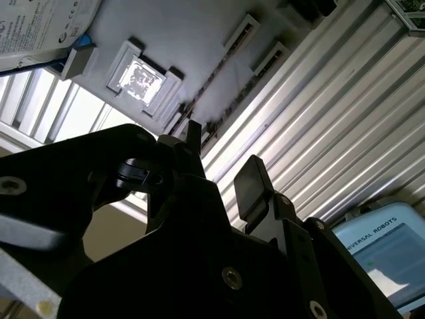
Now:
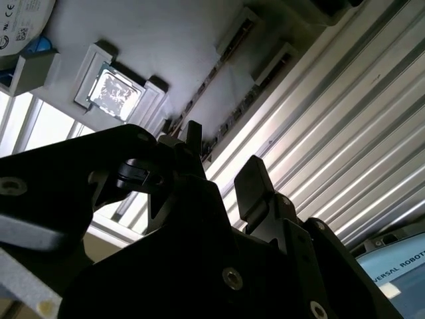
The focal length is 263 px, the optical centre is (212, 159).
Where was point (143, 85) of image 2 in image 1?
[164, 74]
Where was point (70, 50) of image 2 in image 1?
[106, 44]
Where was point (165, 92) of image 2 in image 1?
[181, 80]
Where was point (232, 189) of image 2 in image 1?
[233, 165]
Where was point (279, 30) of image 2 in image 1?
[274, 32]
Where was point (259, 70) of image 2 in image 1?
[257, 63]
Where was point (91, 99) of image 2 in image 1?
[122, 85]
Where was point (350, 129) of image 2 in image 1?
[332, 115]
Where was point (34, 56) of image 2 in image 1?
[80, 49]
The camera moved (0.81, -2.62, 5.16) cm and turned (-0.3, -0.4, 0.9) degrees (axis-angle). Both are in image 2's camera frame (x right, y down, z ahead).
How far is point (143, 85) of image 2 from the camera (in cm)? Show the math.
Match in image 1: (164, 74)
Lens distortion: small
Corrected for the turn = (164, 74) rotated by (0.3, 0.4, -0.9) degrees = (164, 73)
Shift in x = 164 - 143 = 21 px
Pixels from centre = 164 - 212 = -48 px
Depth = (focal length · move right - pixels from centre · move ahead) / shift = (263 · 0.81 - (-48) · 5.16) / 21 = (213.03 - (-247.68)) / 21 = 460.71 / 21 = 21.9 cm
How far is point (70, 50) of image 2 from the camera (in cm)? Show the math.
Match in image 1: (106, 44)
Lens distortion: small
Corrected for the turn = (106, 44) rotated by (0.3, 0.4, -0.9) degrees = (106, 44)
Shift in x = 106 - 70 = 36 px
Pixels from centre = 106 - 212 = -106 px
Depth = (focal length · move right - pixels from centre · move ahead) / shift = (263 · 0.81 - (-106) · 5.16) / 36 = (213.03 - (-546.96)) / 36 = 759.99 / 36 = 21.1 cm
